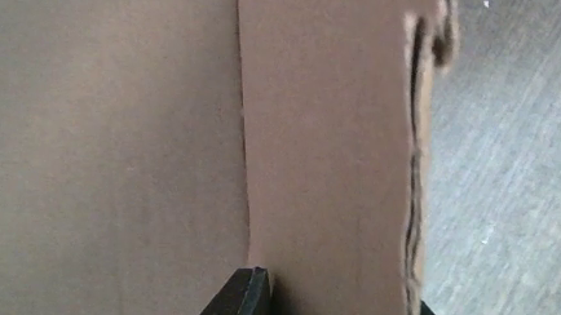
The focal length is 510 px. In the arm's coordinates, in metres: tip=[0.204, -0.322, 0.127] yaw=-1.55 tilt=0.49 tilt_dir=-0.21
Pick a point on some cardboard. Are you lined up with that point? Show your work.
Cardboard: at (73, 185)
Spot straight below the gripper: (282, 209)
Gap right in the picture ≈ -0.083 m
Gap up in the picture ≈ 0.012 m
Picture right, in the arm's axes = (cos(yaw), sin(yaw)) = (cos(-1.55), sin(-1.55)) = (0.021, -1.000)
Picture up, in the arm's axes = (-sin(yaw), cos(yaw)) = (1.000, 0.021)
Move = gap right × picture right + gap up × picture up = -0.083 × (0.021, -1.000) + 0.012 × (1.000, 0.021) = (0.010, 0.083) m
New position = tip + move = (0.204, -0.322) + (0.010, 0.083) = (0.214, -0.239) m
Length of the move = √(0.010² + 0.083²) = 0.084 m
Lined up (within 0.02 m)? 0.084 ≥ 0.02, so no
